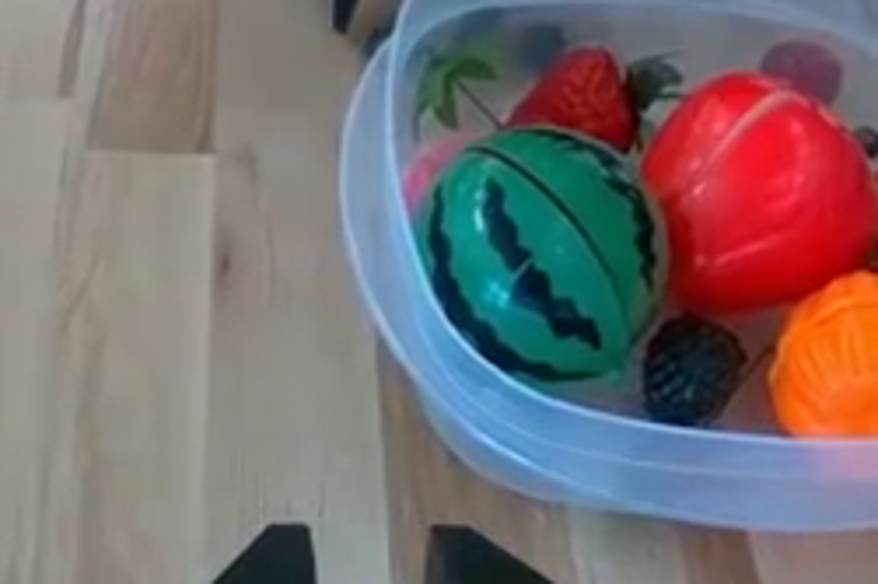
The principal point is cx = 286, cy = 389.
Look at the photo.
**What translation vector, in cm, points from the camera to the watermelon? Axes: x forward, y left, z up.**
(24.1, -5.3, 3.6)

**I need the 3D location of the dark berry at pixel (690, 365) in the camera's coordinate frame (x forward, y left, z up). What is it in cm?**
(26.6, -9.5, 0.5)

